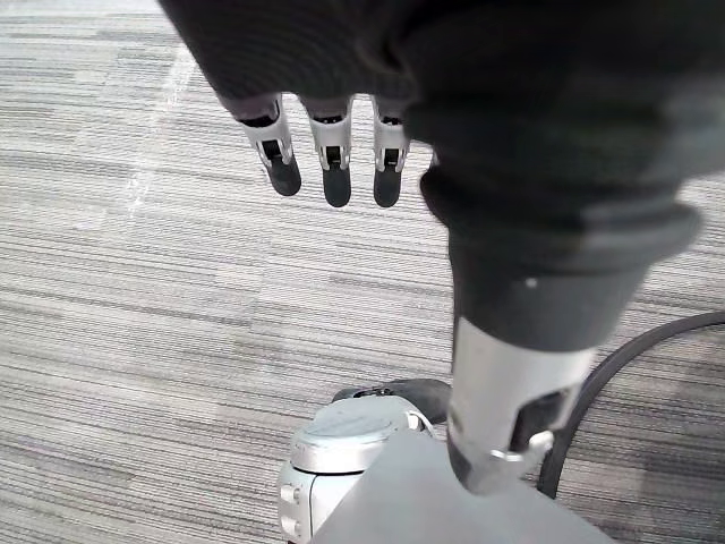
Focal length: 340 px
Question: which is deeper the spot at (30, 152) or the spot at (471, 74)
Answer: The spot at (30, 152)

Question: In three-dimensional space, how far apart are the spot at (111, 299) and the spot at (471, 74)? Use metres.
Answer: Approx. 0.769 m

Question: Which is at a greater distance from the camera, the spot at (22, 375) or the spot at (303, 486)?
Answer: The spot at (22, 375)

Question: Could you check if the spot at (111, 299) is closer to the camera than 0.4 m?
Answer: Nope

